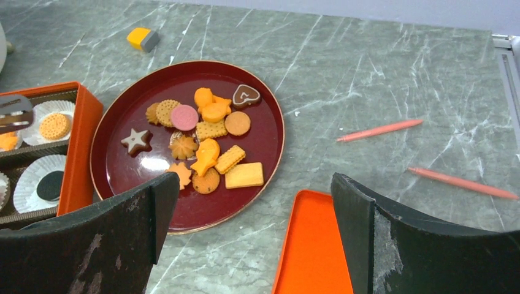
Which way sideways should the dark red plate at column 119, row 171 move so that it sits halfway across the photo horizontally? Format: JSON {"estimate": "right"}
gripper right or left of the pink round? Format: JSON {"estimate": "right"}
What camera-frame translation would place the pink round at column 183, row 116 exactly where the ridged round biscuit at column 168, row 104 is (left/right, up/down, forward/back)? Give it in centimetres. Count right and down and forward as positive. Format: JSON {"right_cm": -2.5, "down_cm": -2.0, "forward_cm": 0.6}
Would the fingertips end up beyond the dark red plate at column 119, row 171 if the gripper moved forward exactly 10 cm? Format: JSON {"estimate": false}
Which is it in the photo: is the dark red plate at column 119, row 171 up or down from the pink round? Format: JSON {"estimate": "down"}
